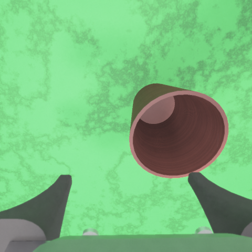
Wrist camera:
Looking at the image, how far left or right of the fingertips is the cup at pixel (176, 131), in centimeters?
I'd say 6.5 cm to the right.
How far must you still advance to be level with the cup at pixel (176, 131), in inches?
That'd be 4.3 in.
